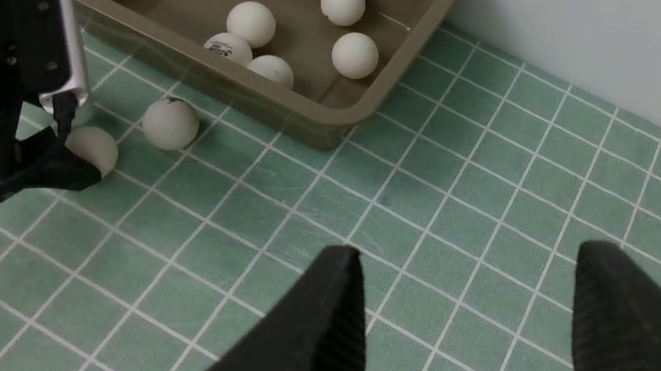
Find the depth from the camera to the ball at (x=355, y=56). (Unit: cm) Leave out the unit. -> 63.6
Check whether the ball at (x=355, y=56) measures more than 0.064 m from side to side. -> no
